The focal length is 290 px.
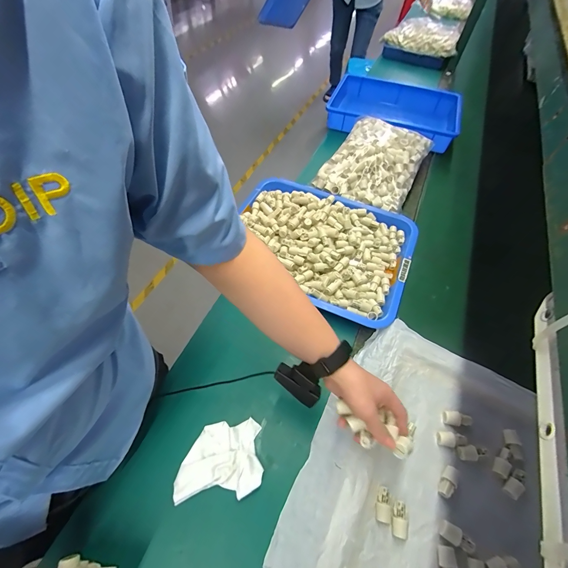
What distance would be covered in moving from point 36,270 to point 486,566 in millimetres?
634

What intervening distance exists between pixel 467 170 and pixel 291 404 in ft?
3.172

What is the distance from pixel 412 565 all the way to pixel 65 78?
24.95 inches

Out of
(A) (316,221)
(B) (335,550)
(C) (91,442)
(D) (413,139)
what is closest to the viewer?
(C) (91,442)

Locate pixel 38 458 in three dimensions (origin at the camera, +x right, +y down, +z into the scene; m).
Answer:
(-0.215, 0.153, 0.257)

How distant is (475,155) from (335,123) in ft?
1.601

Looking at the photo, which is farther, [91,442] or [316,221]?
[316,221]

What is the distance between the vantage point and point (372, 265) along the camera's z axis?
2.228ft

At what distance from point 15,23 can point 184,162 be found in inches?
4.42

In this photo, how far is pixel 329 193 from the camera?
0.793 meters

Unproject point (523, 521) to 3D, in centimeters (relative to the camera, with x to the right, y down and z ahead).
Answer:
(36.1, 35.9, 44.2)

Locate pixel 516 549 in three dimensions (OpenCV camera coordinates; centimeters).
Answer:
(33.5, 38.3, 42.1)

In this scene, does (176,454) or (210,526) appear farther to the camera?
(176,454)

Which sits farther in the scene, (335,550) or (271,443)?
(271,443)

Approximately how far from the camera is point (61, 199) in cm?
17.3

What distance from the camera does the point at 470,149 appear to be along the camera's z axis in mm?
1018

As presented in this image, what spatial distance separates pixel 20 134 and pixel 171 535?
52.0cm

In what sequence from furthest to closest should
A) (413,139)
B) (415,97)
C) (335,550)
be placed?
(415,97), (413,139), (335,550)

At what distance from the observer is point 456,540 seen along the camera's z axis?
42.2cm

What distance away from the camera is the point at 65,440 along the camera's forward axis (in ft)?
0.929

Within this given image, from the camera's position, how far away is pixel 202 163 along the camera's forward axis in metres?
0.249

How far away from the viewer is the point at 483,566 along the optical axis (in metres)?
0.407

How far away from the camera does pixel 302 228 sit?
0.704 meters
